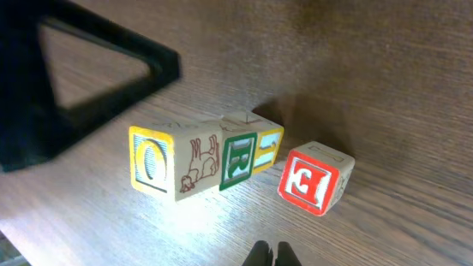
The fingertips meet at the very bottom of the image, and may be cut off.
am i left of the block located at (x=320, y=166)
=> Yes
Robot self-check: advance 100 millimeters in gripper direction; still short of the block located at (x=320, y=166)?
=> No
